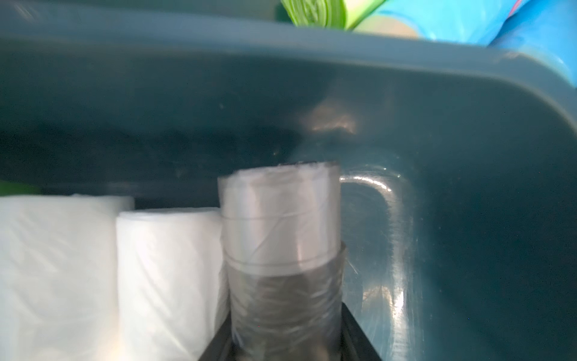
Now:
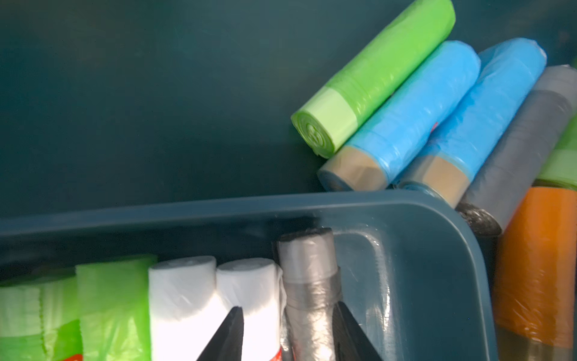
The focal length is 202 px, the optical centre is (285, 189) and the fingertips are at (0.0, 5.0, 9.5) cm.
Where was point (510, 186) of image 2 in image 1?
out of view
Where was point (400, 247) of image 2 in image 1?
[431, 207]
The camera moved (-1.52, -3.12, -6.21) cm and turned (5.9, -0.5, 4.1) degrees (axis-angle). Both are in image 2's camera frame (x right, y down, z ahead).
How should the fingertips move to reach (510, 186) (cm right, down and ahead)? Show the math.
Same point in image 1: out of view, so can't triangulate
Depth by eye ≈ 16.2 cm
Right of the camera = (x − centre x) × depth / focal length = (510 − 285) × 16.2 / 202 = 18.0 cm
Down from the camera = (y − centre y) × depth / focal length = (186 − 189) × 16.2 / 202 = -0.2 cm
Offset = (right, down, depth) − fingertips = (18.0, -0.2, 16.2) − (0.0, 5.0, 9.5) = (18.0, -5.2, 6.7) cm
Between the fingers? no
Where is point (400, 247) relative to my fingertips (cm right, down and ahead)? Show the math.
Same point in image 1: (431, 207)
Lens distortion: small
Corrected for the turn = (431, 207) rotated by (-5.9, 0.5, -4.1) degrees = (437, 218)
Parallax in x = 437 − 400 = 37 px
Pixels from centre = 437 − 285 = 152 px
Depth = (focal length × move right − pixels from centre × move ahead) / parallax = (202 × (-1.52) − 152 × (-6.21)) / 37 = (-307.04 − (-943.92)) / 37 = 636.88 / 37 = 17.2 cm
Right of the camera ≈ 9.9 cm
Down from the camera ≈ 4.6 cm
Offset = (right, down, depth) − fingertips = (9.9, 4.6, 17.2) − (0.0, 5.0, 9.5) = (9.9, -0.4, 7.7) cm
Between the fingers? no
